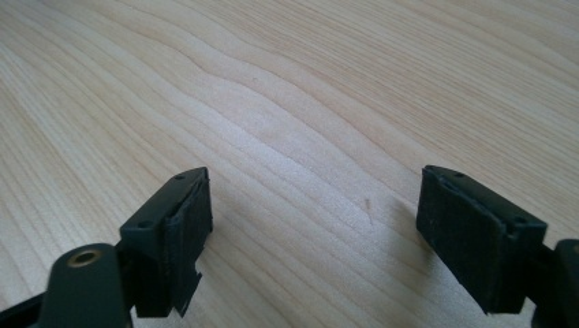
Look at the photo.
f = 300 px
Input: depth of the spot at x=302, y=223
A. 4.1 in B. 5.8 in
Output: A
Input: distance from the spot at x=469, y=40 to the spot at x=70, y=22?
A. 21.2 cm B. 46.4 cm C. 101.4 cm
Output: A
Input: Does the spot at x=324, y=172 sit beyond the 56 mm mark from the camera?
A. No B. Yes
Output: B
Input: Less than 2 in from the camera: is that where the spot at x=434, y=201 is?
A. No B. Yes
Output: A
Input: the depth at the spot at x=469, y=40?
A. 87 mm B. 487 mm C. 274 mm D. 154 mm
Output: D
